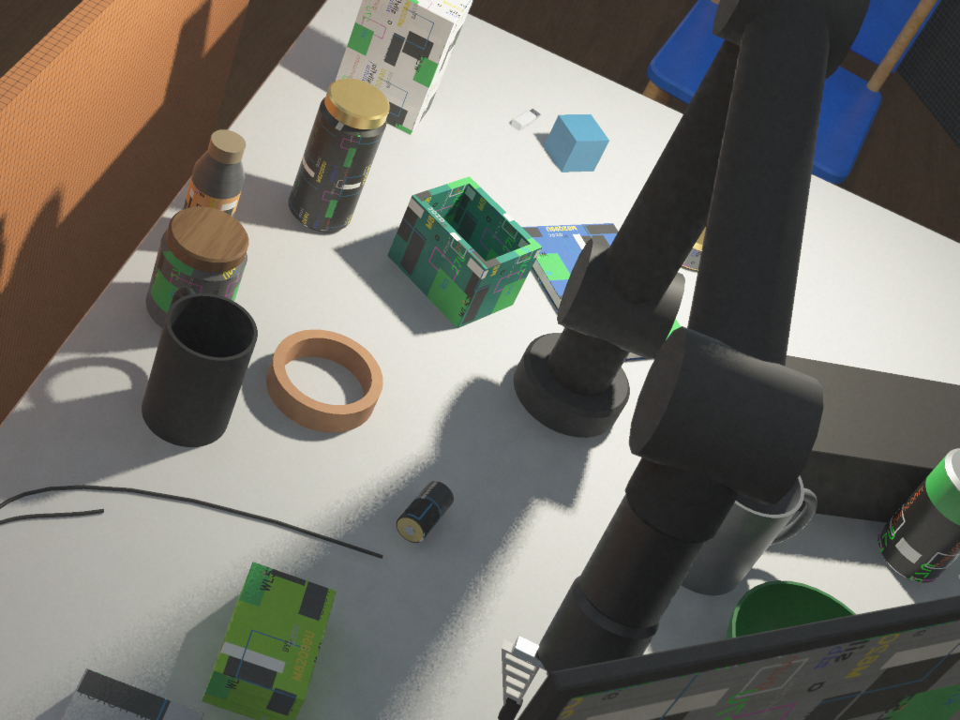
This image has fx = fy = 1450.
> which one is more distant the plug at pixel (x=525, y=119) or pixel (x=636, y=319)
Looks like the plug at pixel (x=525, y=119).
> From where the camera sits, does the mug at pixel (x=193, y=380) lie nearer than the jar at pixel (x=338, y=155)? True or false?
true
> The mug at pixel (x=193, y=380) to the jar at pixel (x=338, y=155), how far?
approx 0.31 meters
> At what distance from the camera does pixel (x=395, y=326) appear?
Around 1.33 meters.
